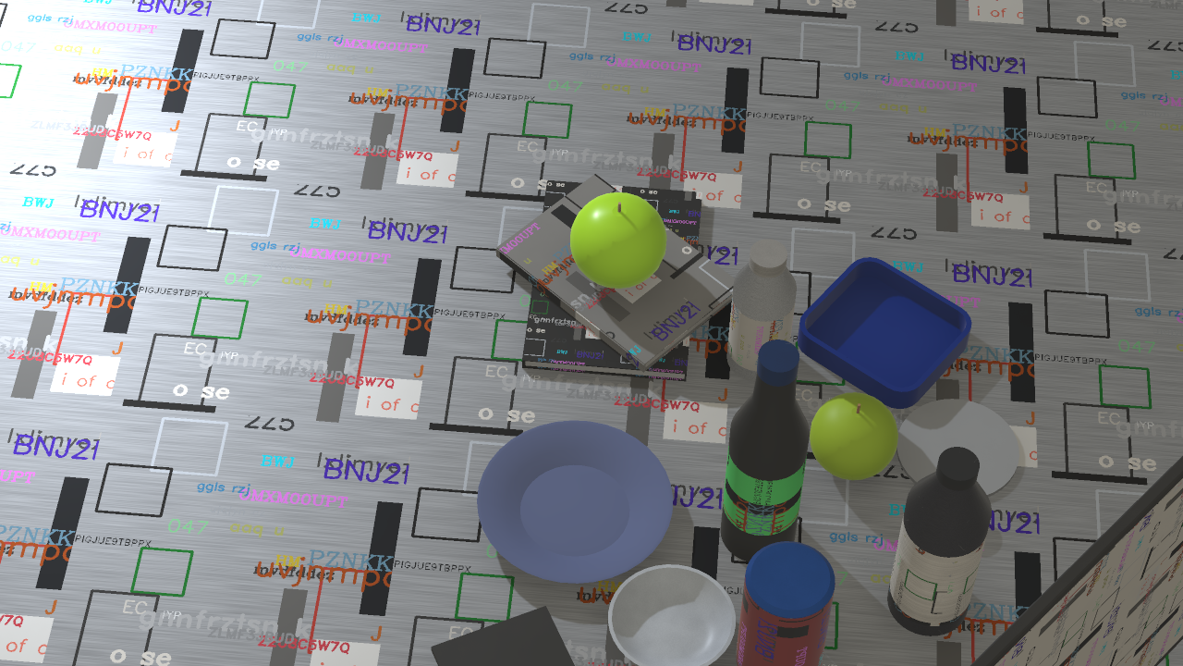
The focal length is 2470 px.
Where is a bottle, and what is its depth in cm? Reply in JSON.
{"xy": [765, 457], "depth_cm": 184.0}
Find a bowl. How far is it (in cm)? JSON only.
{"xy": [671, 617], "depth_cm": 191.5}
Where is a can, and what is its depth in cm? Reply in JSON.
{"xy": [785, 607], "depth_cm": 178.4}
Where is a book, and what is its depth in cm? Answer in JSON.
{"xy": [626, 311], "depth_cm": 207.8}
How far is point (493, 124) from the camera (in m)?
2.237
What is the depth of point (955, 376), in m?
2.068
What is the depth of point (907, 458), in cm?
201.1
